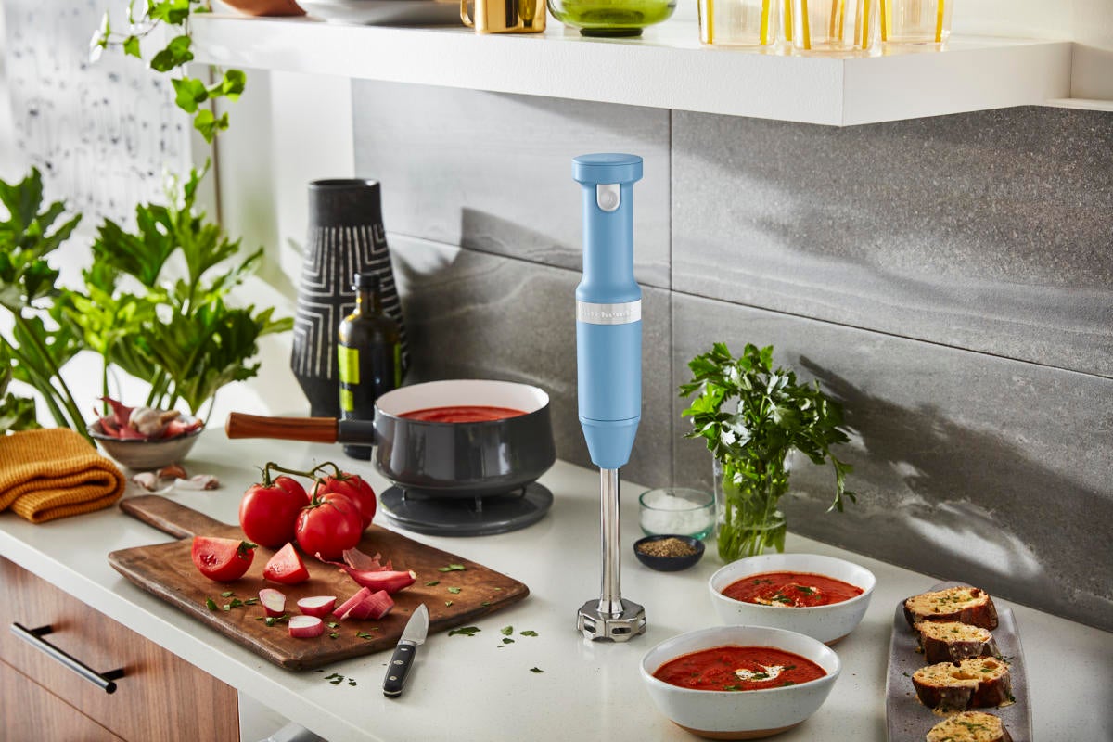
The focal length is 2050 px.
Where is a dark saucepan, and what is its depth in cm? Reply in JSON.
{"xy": [463, 441], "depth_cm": 201.0}
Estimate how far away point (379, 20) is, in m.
1.964
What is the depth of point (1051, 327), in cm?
178.6
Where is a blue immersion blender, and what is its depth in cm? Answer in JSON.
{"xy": [608, 367], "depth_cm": 173.3}
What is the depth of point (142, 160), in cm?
283.4
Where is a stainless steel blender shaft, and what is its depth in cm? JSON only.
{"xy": [610, 595], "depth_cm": 180.2}
